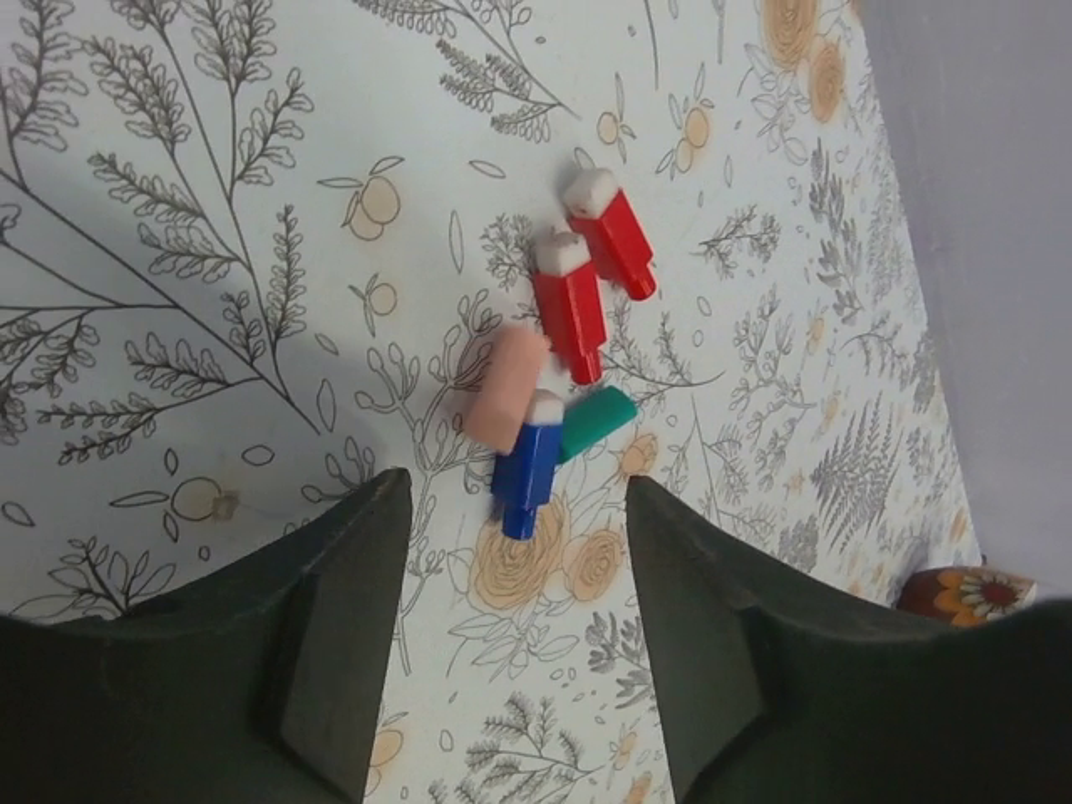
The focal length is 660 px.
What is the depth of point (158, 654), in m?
0.049
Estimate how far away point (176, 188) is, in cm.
10.9
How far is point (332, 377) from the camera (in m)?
0.138
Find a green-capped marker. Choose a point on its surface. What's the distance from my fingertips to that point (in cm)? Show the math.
Where the fingertips would meet: pixel (516, 487), depth ≈ 14.9 cm
Green-capped marker: pixel (605, 409), depth ≈ 19.2 cm
Forward = object depth - fingertip depth = 19.2 - 14.9 = 4.3 cm
Right of the fingertips ≈ 2.5 cm
Down from the fingertips ≈ -1.8 cm
Straight-line distance = √(forward² + right² + down²) = √(4.3² + 2.5² + (-1.8)²) = 5.3 cm
